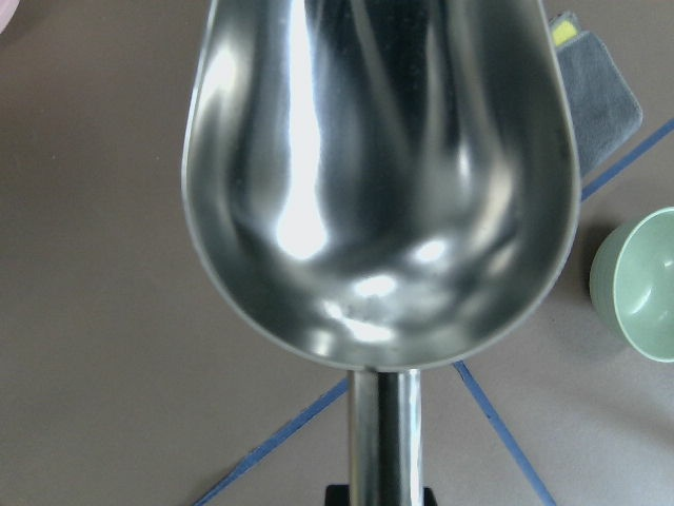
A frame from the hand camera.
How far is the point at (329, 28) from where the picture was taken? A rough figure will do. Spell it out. Sixteen centimetres.
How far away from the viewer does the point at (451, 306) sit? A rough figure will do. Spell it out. Thirteen centimetres.
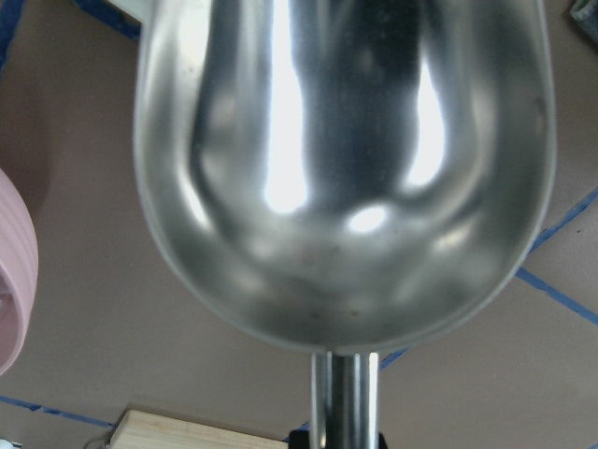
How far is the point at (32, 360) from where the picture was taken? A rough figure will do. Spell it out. Forty centimetres.
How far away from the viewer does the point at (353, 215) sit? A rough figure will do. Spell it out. Ten centimetres.
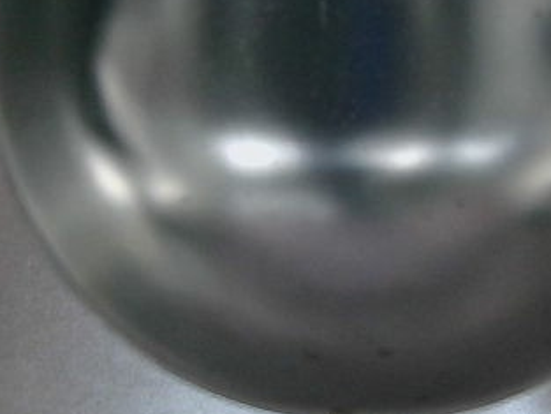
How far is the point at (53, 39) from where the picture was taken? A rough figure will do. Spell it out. Ten centimetres.
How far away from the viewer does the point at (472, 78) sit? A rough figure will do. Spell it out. Ten centimetres.
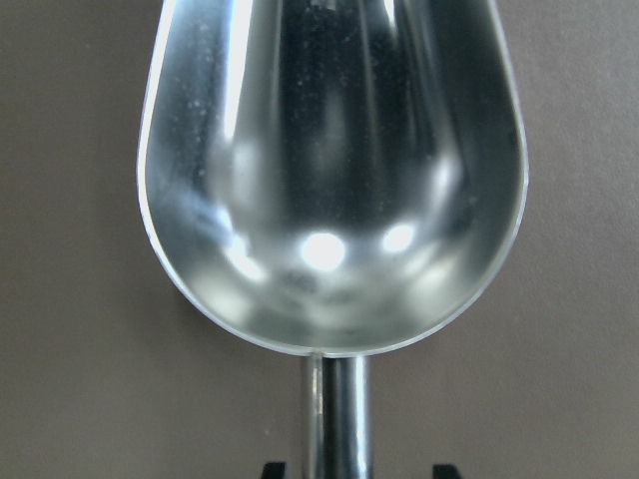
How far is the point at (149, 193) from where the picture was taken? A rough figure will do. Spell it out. Thirteen centimetres.
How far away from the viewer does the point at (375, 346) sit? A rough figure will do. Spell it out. Thirteen centimetres.
